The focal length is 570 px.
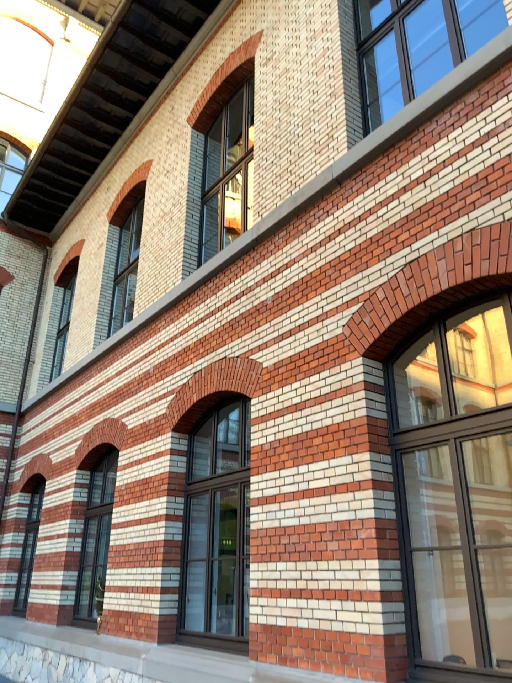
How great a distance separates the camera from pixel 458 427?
4078mm

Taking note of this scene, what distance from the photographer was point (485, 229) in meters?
4.00

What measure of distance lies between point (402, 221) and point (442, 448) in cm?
186

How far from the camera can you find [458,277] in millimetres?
4141

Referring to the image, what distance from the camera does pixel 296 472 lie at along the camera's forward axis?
488 cm

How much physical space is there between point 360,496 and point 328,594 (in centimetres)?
79

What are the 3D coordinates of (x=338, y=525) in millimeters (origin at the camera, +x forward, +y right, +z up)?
(4418, 654, -1493)

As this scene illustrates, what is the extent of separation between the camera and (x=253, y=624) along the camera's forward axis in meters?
4.89

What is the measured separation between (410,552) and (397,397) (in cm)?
119

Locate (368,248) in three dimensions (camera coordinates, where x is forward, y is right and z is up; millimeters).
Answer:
(4902, 980, 746)

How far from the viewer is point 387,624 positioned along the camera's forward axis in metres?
3.98

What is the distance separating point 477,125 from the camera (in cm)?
430

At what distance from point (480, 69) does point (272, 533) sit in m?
4.15

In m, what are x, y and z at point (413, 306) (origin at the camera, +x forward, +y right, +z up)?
(4.38, 1.23, 0.21)

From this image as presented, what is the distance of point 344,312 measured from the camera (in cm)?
494

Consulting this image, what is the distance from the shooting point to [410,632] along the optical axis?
156 inches
